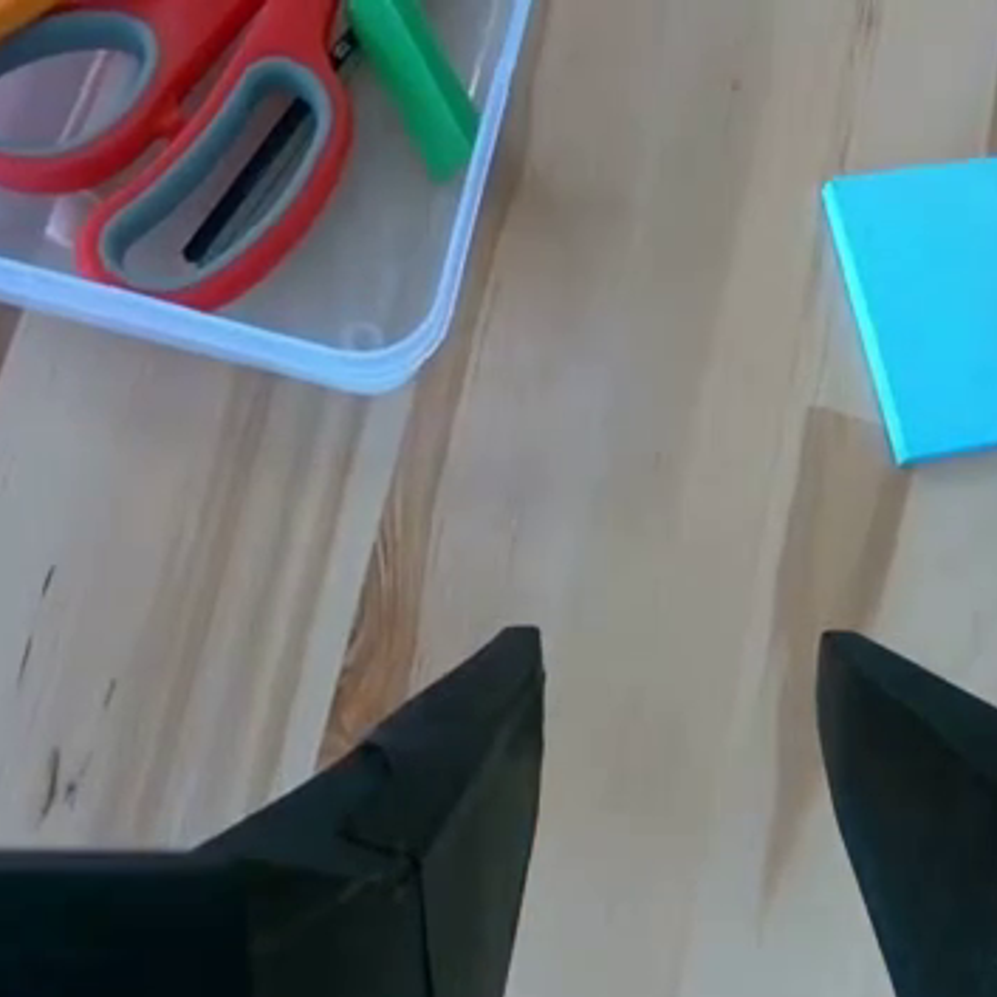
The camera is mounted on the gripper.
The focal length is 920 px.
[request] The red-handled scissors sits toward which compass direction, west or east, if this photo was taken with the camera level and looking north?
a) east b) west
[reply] b
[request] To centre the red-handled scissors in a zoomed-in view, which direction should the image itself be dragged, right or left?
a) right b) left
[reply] a
